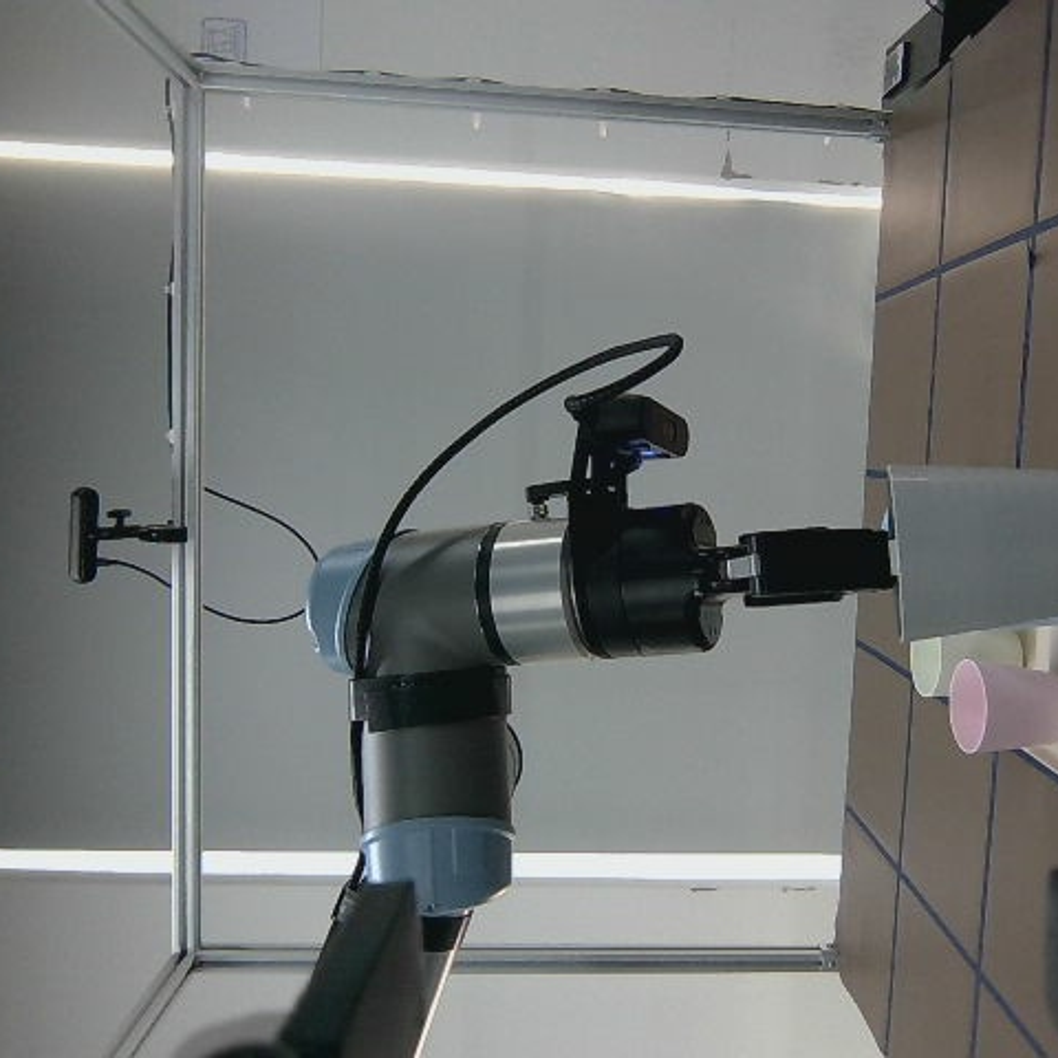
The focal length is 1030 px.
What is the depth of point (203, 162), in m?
1.340
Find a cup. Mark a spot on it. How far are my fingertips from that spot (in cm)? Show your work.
Where the fingertips would meet: at (725, 898), depth ≈ 16.0 cm
Cup: at (1006, 706), depth ≈ 81.1 cm
Forward = object depth - fingertip depth = 81.1 - 16.0 = 65.1 cm
Right of the fingertips ≈ 27.0 cm
Down from the fingertips ≈ 8.3 cm
Total distance = √(forward² + right² + down²) = √(65.1² + 27.0² + 8.3²) = 71.0 cm
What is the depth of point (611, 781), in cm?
210.3
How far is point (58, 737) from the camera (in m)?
2.251
